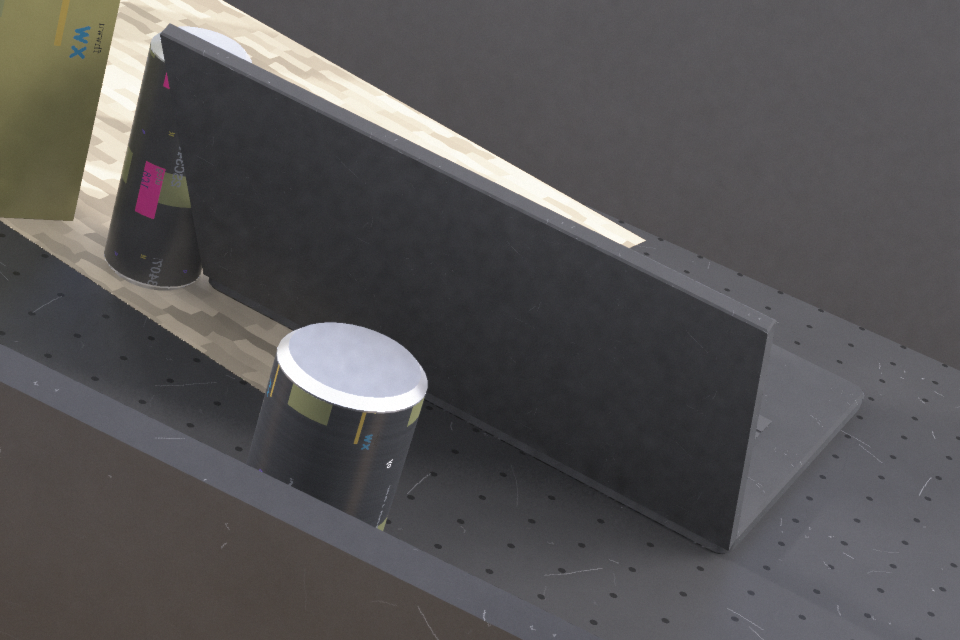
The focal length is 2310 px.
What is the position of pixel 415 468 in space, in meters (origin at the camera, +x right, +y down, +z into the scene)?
(-0.032, 0.074, 1.152)

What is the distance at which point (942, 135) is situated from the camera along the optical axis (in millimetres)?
1714

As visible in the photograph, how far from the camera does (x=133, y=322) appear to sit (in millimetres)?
1198

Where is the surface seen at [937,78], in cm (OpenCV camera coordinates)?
(33.6, -17.7, 170.0)

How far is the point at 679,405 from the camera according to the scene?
107.3 centimetres

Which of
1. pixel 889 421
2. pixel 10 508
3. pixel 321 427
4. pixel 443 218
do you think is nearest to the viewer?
pixel 10 508

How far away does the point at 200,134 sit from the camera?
1.13 meters

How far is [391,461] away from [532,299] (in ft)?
0.43

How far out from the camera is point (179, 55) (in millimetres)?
1087

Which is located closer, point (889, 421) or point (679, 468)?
point (679, 468)

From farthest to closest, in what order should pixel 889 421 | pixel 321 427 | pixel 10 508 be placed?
pixel 889 421, pixel 321 427, pixel 10 508

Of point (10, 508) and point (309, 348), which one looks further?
point (309, 348)

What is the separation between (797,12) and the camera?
172.3 cm

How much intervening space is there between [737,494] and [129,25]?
60.8 cm

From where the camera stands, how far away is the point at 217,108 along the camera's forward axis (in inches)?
43.50

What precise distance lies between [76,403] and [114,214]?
1.472 ft

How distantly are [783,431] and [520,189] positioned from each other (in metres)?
0.28

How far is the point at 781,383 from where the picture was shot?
130.9 centimetres

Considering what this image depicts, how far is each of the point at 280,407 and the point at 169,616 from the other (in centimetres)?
19.0

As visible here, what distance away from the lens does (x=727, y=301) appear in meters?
1.00

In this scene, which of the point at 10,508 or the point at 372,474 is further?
the point at 372,474

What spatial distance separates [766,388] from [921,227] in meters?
0.49

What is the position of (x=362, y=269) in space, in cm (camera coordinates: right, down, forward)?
(-5.8, -2.5, 114.4)
